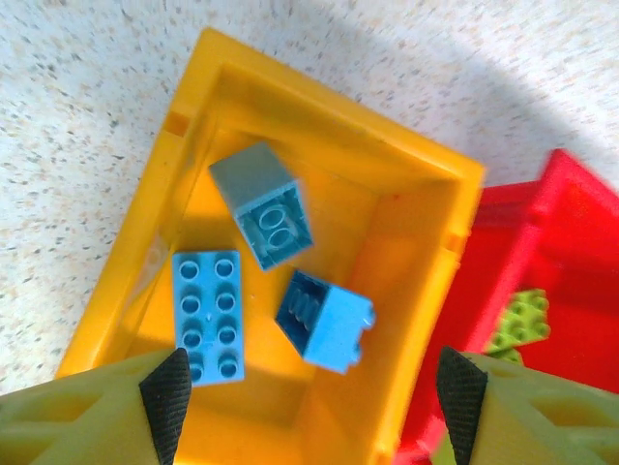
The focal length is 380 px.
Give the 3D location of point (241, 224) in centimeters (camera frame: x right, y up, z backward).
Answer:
(-3.0, 0.3, -16.8)

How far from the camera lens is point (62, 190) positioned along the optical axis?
0.181 meters

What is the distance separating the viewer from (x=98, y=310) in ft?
0.383

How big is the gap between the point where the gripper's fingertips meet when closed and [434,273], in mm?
75

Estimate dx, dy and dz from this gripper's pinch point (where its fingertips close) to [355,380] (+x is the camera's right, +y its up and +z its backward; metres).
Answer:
(0.019, -0.032, -0.076)

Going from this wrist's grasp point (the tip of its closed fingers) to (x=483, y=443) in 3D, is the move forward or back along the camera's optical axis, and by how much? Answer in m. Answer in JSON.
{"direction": "back", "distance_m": 0.020}

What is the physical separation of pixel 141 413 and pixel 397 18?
242 mm

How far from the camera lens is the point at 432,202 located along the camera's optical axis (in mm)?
164

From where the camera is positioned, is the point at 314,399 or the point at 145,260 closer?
the point at 145,260

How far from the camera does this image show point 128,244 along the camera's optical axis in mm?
119

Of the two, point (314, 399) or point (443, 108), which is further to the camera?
point (443, 108)

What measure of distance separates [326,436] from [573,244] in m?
0.175

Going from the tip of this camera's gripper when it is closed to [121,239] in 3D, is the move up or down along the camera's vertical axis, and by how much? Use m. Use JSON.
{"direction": "up", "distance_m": 0.032}

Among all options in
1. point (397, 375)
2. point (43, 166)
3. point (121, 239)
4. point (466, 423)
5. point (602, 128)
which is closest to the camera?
point (466, 423)

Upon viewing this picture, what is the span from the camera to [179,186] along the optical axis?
0.144 m

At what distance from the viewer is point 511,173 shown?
9.85 inches

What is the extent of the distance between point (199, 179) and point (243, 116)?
44 mm

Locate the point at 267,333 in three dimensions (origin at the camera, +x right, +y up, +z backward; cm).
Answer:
(-2.3, -5.5, -20.5)

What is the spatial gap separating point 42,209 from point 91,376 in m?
0.142

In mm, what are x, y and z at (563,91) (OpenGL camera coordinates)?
(178, 98, -261)

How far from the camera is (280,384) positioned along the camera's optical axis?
8.18 inches

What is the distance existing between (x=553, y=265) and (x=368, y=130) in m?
0.192

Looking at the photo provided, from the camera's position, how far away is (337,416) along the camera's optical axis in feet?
0.567

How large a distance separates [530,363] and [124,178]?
0.266 meters

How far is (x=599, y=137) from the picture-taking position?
0.270 meters

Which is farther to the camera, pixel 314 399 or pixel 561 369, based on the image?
pixel 561 369

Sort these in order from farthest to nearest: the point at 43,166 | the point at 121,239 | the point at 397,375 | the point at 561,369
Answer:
the point at 561,369 > the point at 43,166 > the point at 397,375 > the point at 121,239
